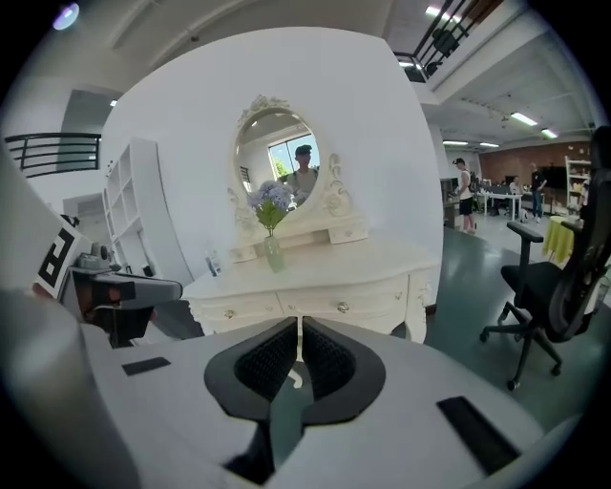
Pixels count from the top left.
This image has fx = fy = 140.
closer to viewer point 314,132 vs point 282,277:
point 282,277
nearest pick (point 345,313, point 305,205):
point 345,313
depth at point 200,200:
80.6 cm
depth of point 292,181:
72.0 cm
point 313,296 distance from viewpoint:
41.0 cm
